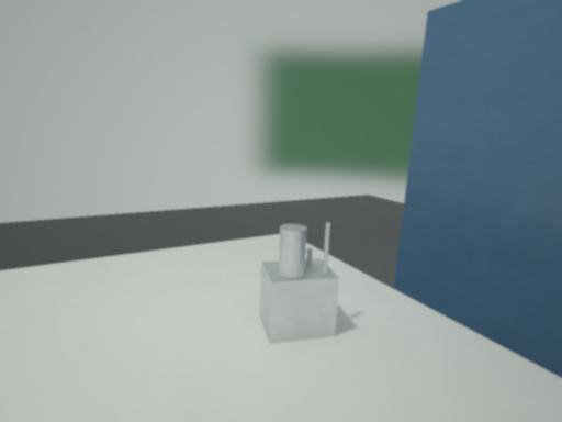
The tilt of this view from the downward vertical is 77°.
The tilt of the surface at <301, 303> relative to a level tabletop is 90°.
